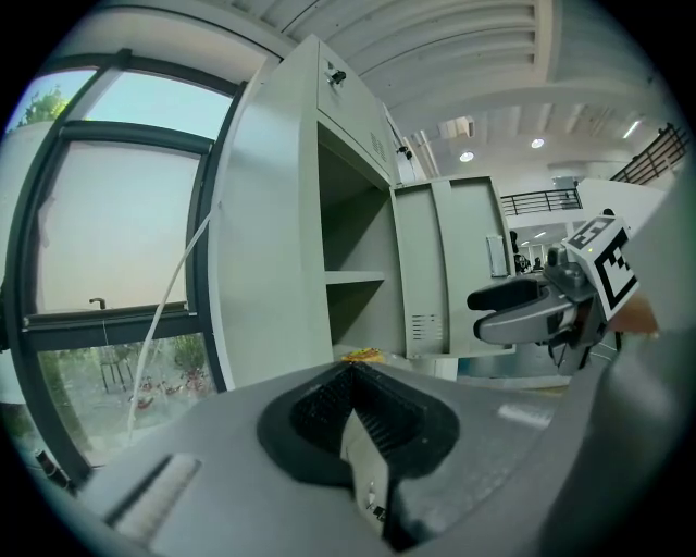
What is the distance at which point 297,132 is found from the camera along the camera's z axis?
0.485ft

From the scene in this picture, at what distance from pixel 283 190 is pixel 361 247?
30.6 cm

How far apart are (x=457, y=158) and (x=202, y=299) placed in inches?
247.22

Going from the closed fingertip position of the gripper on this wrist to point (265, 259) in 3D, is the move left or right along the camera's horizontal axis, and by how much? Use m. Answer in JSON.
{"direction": "left", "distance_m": 0.109}

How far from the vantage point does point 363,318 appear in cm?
45.0

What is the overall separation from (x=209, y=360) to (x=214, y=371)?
0.052 m

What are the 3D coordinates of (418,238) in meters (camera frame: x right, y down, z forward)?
(0.157, -0.098, 0.354)

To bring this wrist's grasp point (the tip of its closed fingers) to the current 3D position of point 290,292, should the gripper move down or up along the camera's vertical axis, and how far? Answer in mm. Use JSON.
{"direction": "up", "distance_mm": 43}

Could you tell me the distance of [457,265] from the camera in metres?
0.317

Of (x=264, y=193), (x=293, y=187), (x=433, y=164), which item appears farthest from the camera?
(x=433, y=164)

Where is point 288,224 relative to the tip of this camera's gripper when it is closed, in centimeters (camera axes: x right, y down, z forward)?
(-6.8, -11.0, 4.2)

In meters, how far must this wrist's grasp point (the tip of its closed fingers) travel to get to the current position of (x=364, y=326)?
0.348

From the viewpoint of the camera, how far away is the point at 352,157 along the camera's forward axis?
255mm

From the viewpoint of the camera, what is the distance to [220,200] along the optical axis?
0.412 meters

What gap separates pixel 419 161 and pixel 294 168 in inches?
207.36

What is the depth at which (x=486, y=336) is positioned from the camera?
12.8cm

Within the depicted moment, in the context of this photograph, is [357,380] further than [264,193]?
No

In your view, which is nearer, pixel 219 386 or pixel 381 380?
pixel 381 380

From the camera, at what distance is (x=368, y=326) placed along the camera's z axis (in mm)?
442

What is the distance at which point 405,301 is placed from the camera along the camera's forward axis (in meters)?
0.359

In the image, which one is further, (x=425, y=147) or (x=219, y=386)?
(x=425, y=147)

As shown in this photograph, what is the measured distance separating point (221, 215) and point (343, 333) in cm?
50.4

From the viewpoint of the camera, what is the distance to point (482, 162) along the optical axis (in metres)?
3.352

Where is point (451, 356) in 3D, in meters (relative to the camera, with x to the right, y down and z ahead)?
(0.228, 0.168, 0.313)

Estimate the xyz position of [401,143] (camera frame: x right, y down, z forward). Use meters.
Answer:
(0.205, -0.543, 0.515)

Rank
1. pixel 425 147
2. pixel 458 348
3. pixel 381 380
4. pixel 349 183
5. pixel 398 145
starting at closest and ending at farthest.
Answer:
pixel 381 380
pixel 458 348
pixel 349 183
pixel 398 145
pixel 425 147
